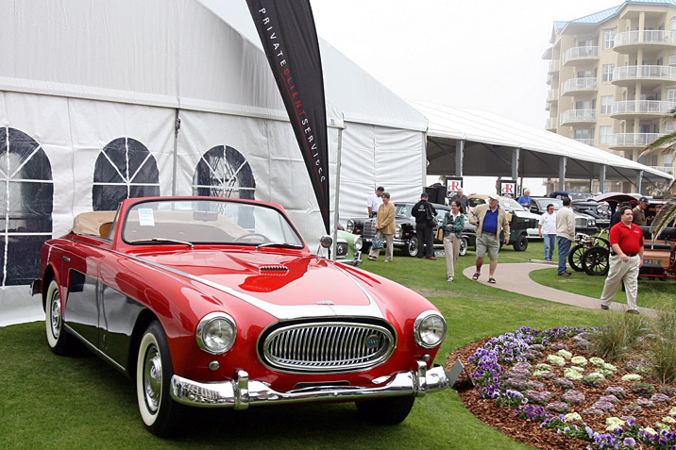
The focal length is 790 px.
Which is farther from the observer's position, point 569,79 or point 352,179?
point 569,79

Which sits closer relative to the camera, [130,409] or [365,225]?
[130,409]

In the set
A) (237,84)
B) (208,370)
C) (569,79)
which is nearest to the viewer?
(208,370)

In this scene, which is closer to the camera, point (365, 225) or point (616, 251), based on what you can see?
point (616, 251)

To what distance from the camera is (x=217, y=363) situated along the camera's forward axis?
4.72m

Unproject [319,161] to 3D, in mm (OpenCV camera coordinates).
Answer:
(-296, -1030, 12949)

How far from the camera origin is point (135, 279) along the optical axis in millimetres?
5496

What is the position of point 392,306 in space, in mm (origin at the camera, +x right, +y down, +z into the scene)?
(369, 552, 5338)

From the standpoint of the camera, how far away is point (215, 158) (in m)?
11.8

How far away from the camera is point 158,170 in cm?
1115

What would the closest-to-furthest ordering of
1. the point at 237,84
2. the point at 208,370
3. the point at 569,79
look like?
the point at 208,370
the point at 237,84
the point at 569,79

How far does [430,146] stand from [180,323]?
3662cm

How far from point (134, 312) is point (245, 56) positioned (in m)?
7.37

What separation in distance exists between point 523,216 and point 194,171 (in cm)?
1677

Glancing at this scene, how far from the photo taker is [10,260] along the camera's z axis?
9.79 m

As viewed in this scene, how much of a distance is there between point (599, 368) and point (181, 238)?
4207 mm

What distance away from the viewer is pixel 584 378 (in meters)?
7.19

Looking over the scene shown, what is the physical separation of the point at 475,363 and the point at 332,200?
10.8 meters

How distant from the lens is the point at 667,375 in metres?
7.22

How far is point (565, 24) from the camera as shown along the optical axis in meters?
77.6

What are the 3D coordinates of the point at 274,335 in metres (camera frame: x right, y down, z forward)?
(-0.39, 0.67, 4.81)

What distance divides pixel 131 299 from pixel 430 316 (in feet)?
6.77

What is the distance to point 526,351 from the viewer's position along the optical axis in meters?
8.30
